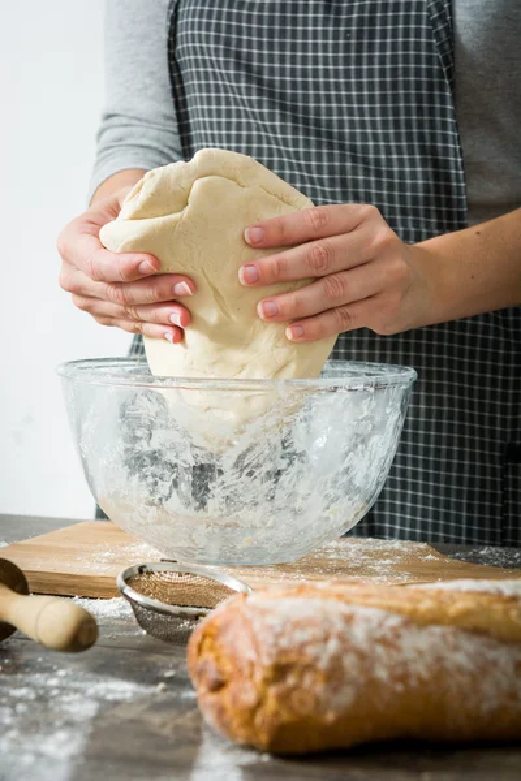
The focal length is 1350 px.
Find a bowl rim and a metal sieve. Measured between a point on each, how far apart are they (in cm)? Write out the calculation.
Bowl rim: at (150, 380), depth: about 89.2 cm
Metal sieve: at (175, 596), depth: about 86.3 cm
Gap across the image: about 14.0 cm
Depth gap = 89.2 - 86.3 = 2.9 cm
Straight-line distance = sqrt(gap across the image^2 + depth gap^2) = sqrt(14.0^2 + 2.9^2) = 14.3 cm
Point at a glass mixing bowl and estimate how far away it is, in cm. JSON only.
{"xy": [236, 454], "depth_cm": 92.0}
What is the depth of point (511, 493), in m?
1.222
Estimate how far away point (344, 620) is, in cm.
68.9
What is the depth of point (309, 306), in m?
0.938
